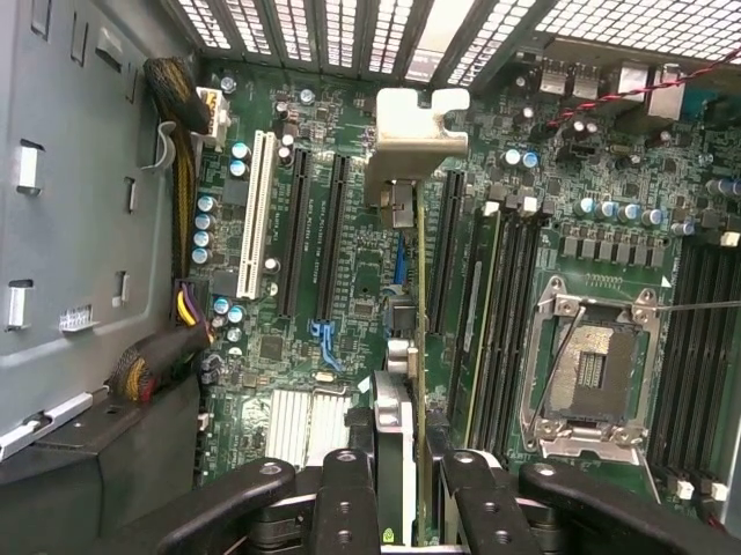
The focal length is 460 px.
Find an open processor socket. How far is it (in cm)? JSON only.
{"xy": [591, 370], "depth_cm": 26.3}
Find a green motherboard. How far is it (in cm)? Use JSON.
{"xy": [359, 278], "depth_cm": 25.1}
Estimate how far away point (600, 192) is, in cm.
25.7
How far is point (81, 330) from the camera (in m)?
0.160
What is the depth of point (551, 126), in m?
0.234
